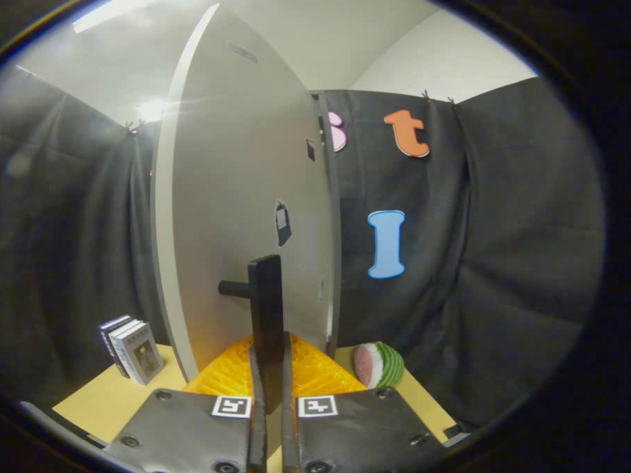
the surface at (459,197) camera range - 0.826 m
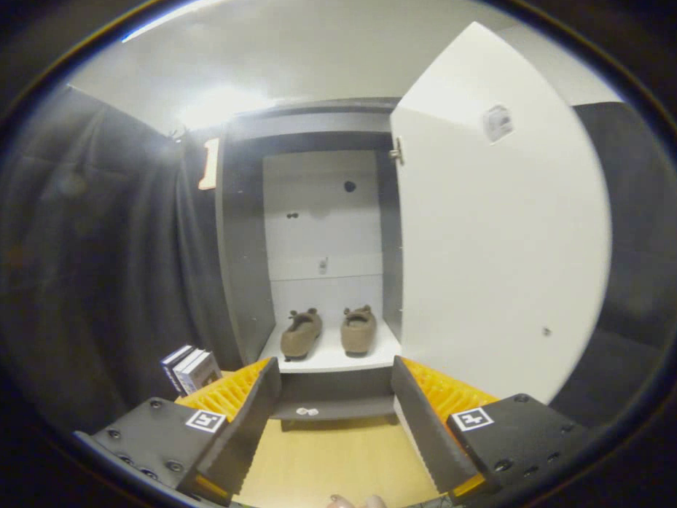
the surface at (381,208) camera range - 0.681 m
